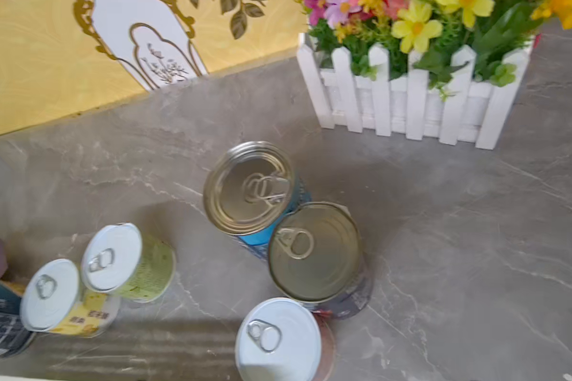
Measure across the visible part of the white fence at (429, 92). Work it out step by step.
Actual span ≈ 20.1 cm
Edges: (307, 86), (514, 97)
Apparent span = √((514 − 307)² + (97 − 86)²) = 207 px
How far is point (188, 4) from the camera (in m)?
0.45
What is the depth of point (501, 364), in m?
0.28
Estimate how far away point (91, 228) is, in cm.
46.5
